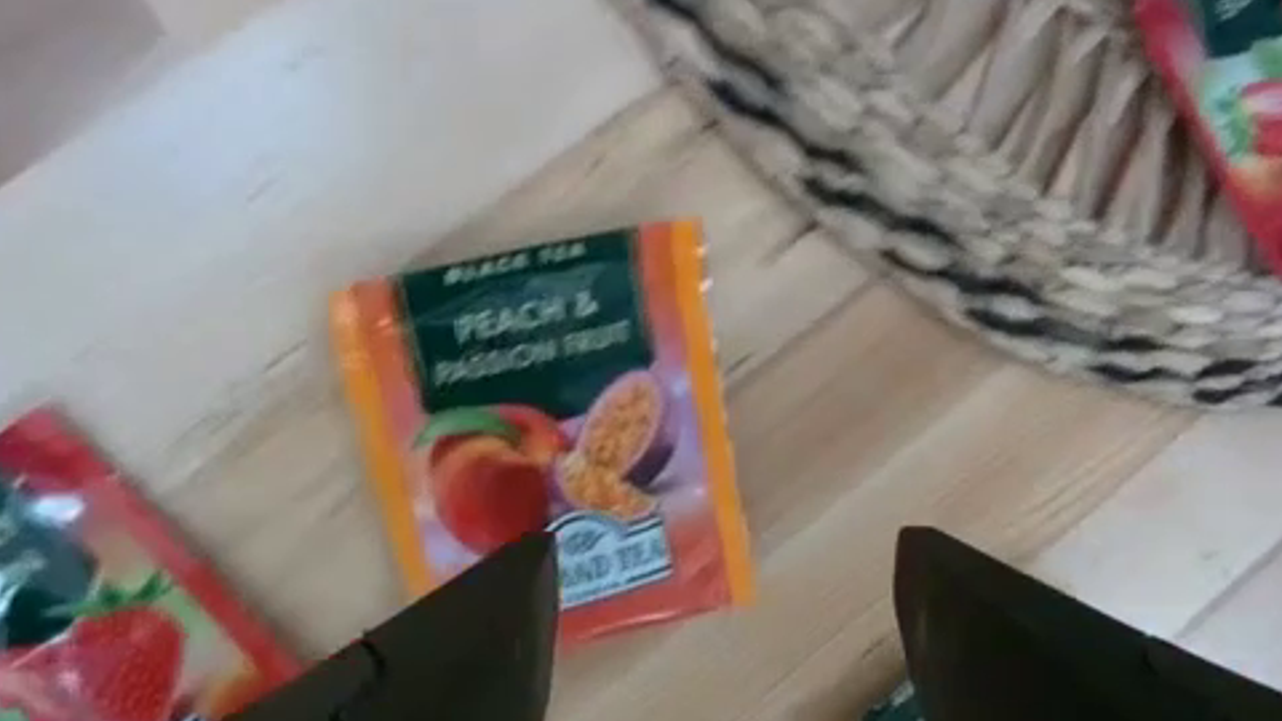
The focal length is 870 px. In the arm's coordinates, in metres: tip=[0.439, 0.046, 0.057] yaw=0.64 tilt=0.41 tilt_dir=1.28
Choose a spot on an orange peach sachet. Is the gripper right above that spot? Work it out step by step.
Orange peach sachet: at (556, 428)
Going straight down, the gripper lands at: (613, 494)
Error right in the image ≈ -0.011 m
Error up in the image ≈ 0.013 m
Image right, in the arm's axes = (cos(yaw), sin(yaw)) = (cos(0.64), sin(0.64)) = (0.802, 0.597)
Image up, in the arm's axes = (-sin(yaw), cos(yaw)) = (-0.597, 0.802)
Move = error right × image right + error up × image up = -0.011 × (0.802, 0.597) + 0.013 × (-0.597, 0.802) = (-0.017, 0.004) m
Goal = tip + move = (0.439, 0.046) + (-0.017, 0.004) = (0.422, 0.050) m
Distance to move = √((-0.017)² + 0.004²) = 0.017 m
Lined up (within 0.02 m)? 0.017 < 0.02, so yes
